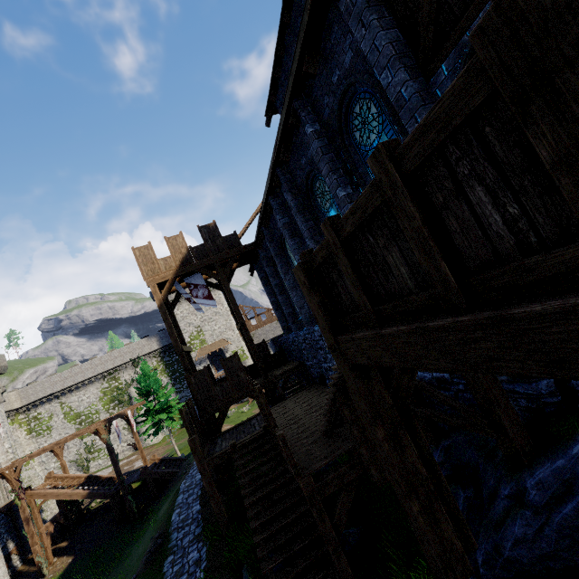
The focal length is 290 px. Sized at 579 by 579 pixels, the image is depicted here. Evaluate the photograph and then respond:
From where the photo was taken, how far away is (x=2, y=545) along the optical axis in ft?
71.0

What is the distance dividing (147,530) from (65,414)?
38.4 metres

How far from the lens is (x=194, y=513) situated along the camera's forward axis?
44.9ft

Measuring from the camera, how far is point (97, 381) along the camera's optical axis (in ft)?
155

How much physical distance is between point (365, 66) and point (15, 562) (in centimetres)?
3726

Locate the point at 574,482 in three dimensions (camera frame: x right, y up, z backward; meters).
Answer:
(3.64, -2.46, -3.69)

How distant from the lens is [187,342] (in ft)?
159

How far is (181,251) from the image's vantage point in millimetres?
17438

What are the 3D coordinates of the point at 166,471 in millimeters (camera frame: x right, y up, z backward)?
(-10004, -14876, -23625)

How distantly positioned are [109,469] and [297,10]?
52853 mm

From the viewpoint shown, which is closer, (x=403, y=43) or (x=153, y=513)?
(x=403, y=43)

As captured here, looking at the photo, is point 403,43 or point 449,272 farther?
point 403,43

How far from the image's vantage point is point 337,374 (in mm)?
5121

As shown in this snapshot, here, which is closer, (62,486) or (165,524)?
(165,524)

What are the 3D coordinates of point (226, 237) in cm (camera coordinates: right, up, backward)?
(-395, 327, -1817)

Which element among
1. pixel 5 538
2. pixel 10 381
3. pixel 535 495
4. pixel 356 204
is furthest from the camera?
pixel 10 381

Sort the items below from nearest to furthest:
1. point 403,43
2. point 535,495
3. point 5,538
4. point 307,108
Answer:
point 535,495, point 403,43, point 307,108, point 5,538

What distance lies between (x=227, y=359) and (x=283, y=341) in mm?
5604

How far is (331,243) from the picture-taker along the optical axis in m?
2.81

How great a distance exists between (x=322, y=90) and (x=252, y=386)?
28.7 ft

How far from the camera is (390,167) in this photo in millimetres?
1746

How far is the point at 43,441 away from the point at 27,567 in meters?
28.7

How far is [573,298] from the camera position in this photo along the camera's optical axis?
3.54 feet
